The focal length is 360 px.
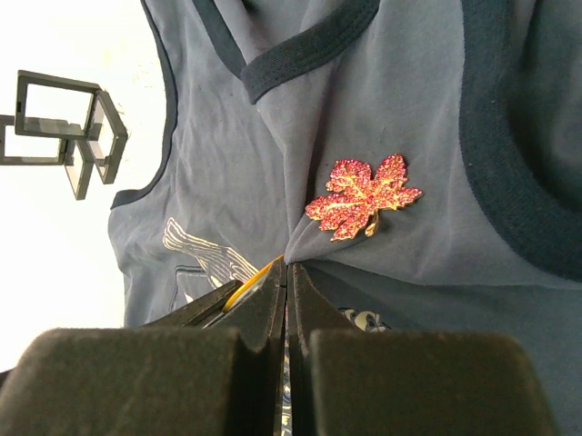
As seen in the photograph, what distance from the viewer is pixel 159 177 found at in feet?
0.928

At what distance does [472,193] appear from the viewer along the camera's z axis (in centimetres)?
10.9

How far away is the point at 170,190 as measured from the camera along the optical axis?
0.895 feet

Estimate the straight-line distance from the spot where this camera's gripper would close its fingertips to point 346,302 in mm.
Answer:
29

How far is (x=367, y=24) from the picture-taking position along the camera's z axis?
0.138 m

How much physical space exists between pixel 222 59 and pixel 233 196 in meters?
0.083

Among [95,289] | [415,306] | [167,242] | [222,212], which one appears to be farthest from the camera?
[95,289]

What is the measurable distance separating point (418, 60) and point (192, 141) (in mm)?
161

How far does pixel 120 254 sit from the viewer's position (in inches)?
11.88

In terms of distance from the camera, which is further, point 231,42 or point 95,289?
point 95,289

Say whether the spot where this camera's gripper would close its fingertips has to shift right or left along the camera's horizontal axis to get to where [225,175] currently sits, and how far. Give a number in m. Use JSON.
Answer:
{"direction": "left", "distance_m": 0.041}

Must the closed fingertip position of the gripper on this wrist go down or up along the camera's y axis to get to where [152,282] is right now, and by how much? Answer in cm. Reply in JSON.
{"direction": "down", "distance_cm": 3.4}

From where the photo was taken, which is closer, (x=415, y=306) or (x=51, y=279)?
(x=415, y=306)

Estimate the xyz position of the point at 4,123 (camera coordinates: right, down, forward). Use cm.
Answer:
(-31.8, -11.0, 39.1)

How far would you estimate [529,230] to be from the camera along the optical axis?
98 millimetres

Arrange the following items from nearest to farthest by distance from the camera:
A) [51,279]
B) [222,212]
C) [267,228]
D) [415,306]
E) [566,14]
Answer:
[566,14] → [415,306] → [267,228] → [222,212] → [51,279]

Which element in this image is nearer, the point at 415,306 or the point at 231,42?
the point at 415,306

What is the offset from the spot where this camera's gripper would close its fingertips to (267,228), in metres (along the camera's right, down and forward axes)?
(-0.012, -0.016, 0.053)

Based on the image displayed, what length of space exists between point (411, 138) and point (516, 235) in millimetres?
49

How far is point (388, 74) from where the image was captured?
130mm

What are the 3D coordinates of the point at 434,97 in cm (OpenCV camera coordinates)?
(4.9, -4.3, 12.1)

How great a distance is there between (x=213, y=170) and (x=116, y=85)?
192 mm

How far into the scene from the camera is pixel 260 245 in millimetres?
205

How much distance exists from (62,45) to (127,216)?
12.73 inches

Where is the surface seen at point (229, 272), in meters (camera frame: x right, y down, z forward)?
(-0.040, 0.033, 0.234)

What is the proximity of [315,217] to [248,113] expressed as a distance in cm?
9.3

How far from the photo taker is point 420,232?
0.404 ft
